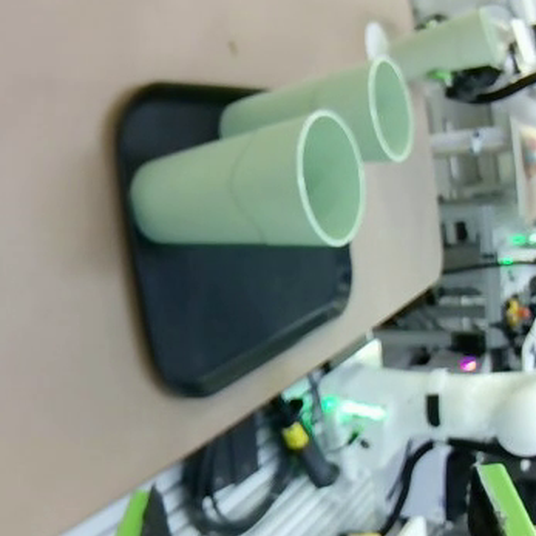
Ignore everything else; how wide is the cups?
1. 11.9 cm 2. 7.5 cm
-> 2. 7.5 cm
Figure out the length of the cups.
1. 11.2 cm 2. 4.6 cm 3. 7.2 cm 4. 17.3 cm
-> 4. 17.3 cm
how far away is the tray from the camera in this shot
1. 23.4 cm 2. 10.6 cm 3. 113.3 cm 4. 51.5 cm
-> 4. 51.5 cm
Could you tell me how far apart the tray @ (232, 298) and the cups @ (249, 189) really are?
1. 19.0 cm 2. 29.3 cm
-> 1. 19.0 cm
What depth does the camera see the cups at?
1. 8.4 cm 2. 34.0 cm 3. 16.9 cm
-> 2. 34.0 cm
